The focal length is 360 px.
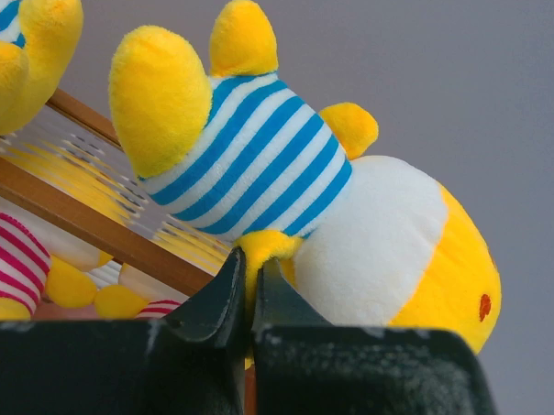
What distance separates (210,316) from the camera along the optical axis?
0.08 m

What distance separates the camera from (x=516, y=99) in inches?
12.89

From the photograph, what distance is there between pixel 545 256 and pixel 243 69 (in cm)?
45.5

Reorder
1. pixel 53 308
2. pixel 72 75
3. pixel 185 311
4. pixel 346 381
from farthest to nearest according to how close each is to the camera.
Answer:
pixel 72 75
pixel 53 308
pixel 185 311
pixel 346 381

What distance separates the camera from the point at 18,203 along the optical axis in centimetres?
20.8

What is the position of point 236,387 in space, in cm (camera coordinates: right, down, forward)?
(-0.8, 3.5, 7.0)

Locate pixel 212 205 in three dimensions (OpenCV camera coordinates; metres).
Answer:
(-0.024, -0.001, 0.132)

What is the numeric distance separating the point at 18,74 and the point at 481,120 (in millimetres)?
363

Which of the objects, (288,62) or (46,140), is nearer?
(46,140)

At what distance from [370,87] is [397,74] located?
1.02 inches

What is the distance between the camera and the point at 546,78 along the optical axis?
316 mm

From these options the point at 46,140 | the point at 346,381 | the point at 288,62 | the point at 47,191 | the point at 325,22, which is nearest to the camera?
the point at 346,381

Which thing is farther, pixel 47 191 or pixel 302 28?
pixel 302 28

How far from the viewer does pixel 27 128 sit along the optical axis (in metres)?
0.24

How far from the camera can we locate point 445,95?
0.33 metres

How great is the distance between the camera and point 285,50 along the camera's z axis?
1.084ft

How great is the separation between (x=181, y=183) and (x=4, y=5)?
0.530 feet

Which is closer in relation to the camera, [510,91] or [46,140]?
[46,140]

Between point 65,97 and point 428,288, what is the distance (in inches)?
10.95

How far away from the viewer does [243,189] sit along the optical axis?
131 mm

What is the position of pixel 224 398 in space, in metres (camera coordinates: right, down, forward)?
(-0.009, 0.034, 0.063)

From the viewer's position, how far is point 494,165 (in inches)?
14.43

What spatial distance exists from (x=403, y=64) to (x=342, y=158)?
0.22m
